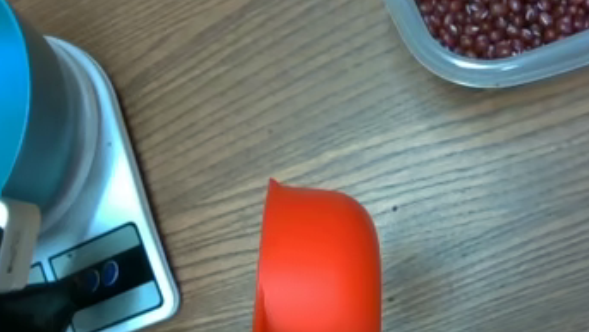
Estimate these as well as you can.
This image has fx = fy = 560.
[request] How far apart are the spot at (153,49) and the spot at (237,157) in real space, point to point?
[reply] Around 102 millimeters.
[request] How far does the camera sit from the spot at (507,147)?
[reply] I'd estimate 313 millimeters.
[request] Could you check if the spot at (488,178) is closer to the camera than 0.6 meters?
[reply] Yep.
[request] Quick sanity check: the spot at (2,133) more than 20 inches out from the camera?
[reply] Nope.
